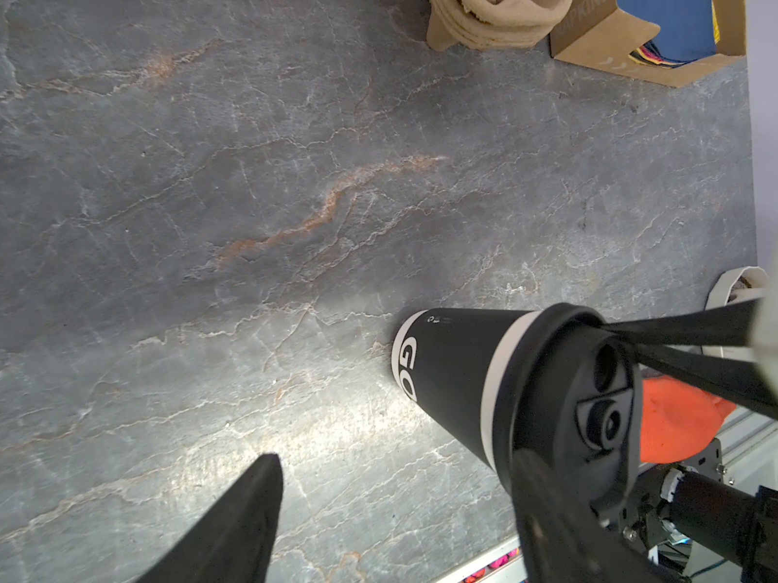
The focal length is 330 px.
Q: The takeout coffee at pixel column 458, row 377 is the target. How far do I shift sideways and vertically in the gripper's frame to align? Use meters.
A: Right by 0.035 m; down by 0.020 m
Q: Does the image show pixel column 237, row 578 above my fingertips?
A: No
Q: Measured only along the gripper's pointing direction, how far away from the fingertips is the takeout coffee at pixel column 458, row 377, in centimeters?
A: 6.2 cm
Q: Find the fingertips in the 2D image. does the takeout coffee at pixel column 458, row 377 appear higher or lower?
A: Higher
